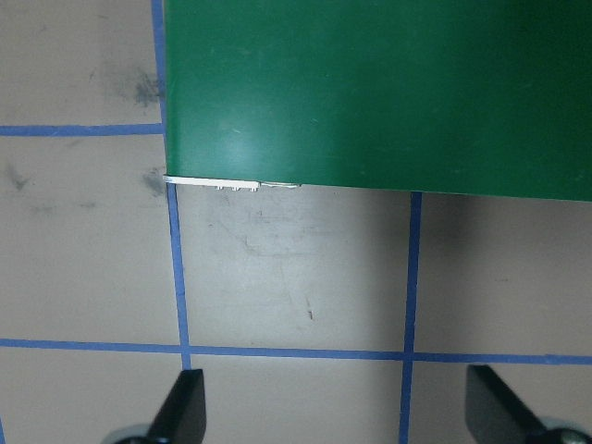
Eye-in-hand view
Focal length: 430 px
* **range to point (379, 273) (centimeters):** 43.3
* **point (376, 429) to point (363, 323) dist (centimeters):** 13.0
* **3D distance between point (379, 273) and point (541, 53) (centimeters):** 23.5
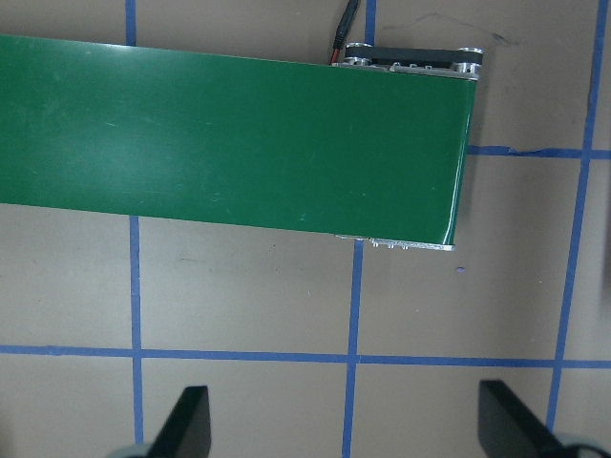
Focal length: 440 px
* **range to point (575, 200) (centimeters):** 47.7
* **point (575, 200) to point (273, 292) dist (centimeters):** 34.4
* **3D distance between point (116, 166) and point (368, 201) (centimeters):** 23.3
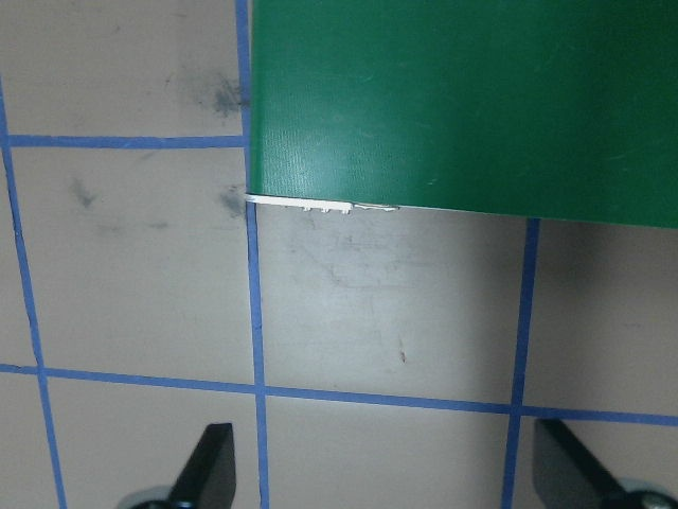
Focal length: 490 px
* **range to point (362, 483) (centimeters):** 48.7
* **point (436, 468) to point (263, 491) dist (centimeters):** 18.2
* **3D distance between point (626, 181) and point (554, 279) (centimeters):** 11.3
